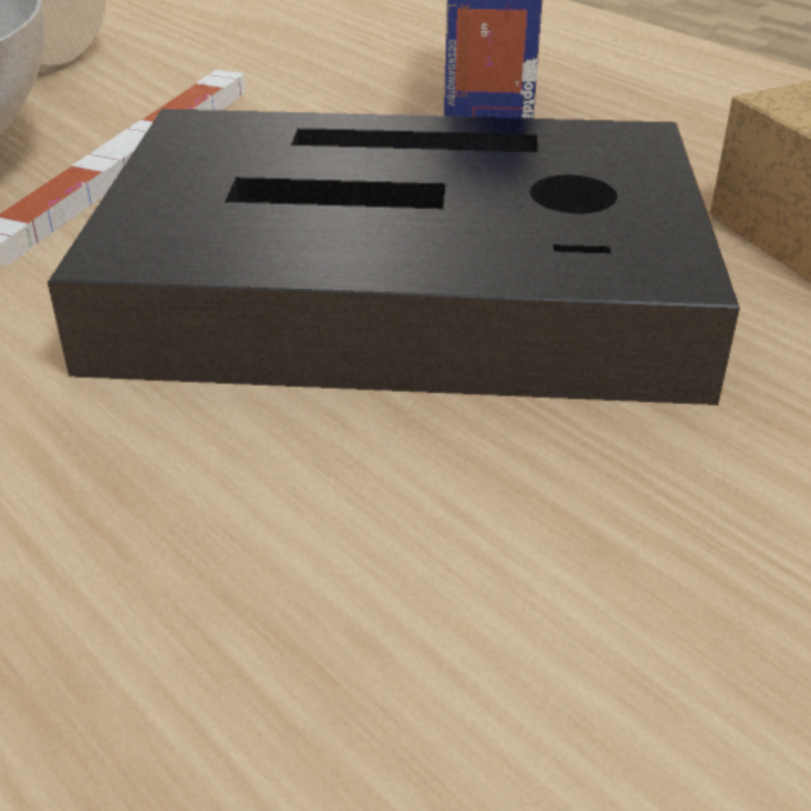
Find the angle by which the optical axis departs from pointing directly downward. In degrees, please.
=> 52
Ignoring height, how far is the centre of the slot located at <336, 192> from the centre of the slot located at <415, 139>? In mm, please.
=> 43
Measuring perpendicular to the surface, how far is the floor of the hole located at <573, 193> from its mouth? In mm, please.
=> 7
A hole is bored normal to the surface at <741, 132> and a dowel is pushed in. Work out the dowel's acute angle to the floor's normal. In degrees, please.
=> 90
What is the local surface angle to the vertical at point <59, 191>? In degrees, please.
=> 89
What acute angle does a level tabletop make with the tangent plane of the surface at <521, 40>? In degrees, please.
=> 90
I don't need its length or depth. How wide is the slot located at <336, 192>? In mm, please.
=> 16
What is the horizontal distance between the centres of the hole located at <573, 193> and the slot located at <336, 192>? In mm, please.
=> 66
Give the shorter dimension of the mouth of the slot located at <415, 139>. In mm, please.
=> 14
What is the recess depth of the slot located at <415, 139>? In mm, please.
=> 6
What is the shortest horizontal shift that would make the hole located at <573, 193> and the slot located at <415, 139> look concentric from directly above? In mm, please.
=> 58
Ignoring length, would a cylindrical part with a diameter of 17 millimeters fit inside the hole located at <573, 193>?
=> yes
